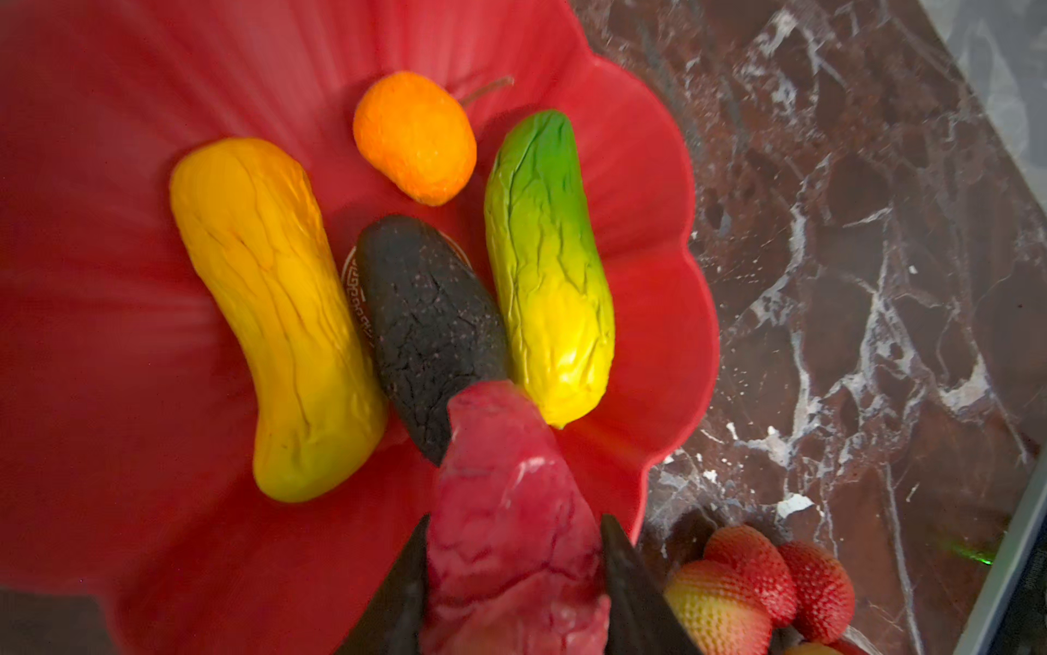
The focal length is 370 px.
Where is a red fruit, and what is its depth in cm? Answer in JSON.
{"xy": [717, 608], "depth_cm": 14.2}
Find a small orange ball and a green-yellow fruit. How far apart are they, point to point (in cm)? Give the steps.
Small orange ball: pixel (412, 130), depth ≈ 13.7 cm
Green-yellow fruit: pixel (550, 280), depth ≈ 13.6 cm
Difference in the image plane ≈ 7.3 cm
Depth difference = 13.7 - 13.6 = 0.1 cm
Total distance = √(difference in the image plane² + depth difference²) = √(7.3² + 0.1²) = 7.3 cm
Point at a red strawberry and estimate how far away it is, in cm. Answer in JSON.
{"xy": [736, 547], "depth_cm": 17.6}
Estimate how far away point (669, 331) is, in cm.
16.3
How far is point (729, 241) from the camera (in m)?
0.231
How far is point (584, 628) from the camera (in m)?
0.071
